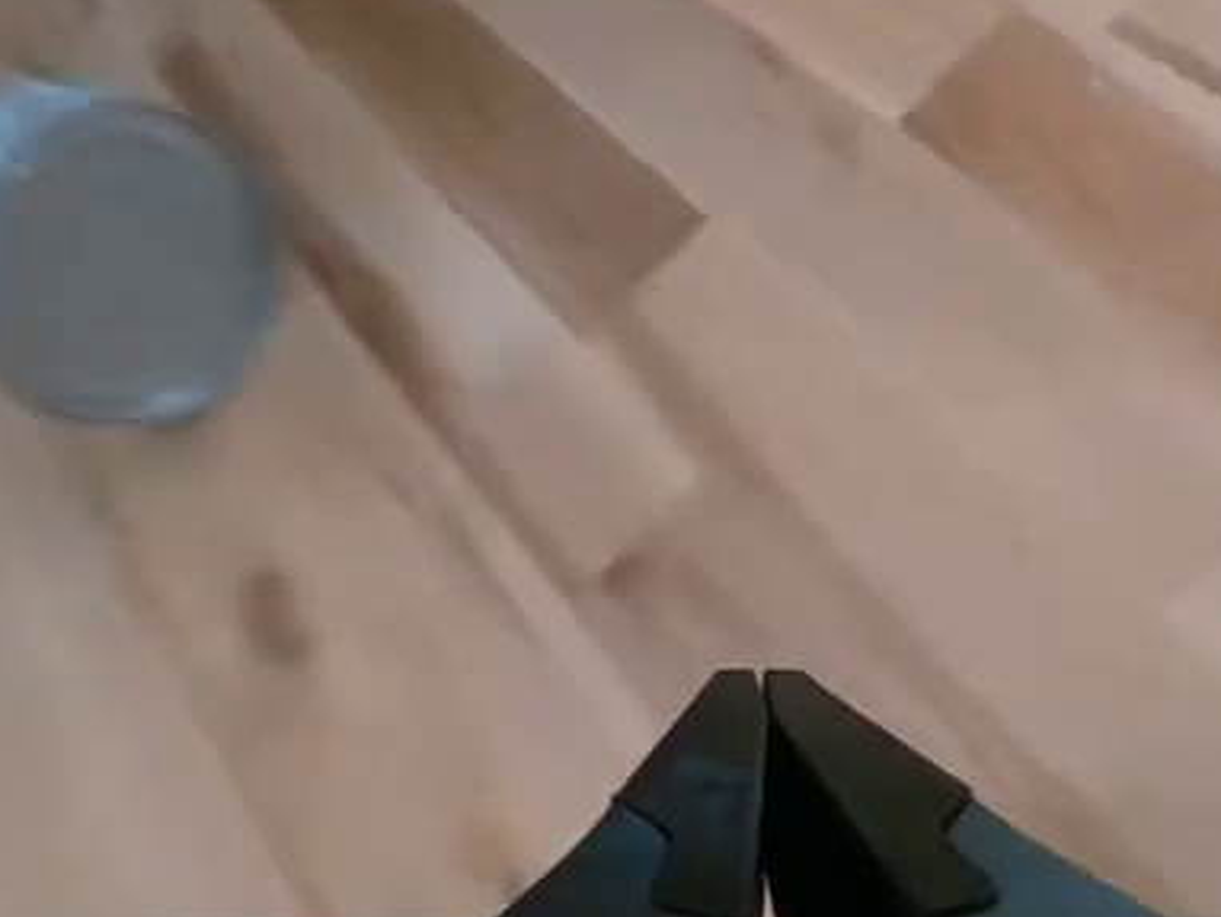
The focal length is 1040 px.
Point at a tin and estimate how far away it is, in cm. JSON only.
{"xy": [94, 250], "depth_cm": 26.5}
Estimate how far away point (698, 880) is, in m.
0.063
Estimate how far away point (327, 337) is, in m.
0.292
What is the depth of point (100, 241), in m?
0.265
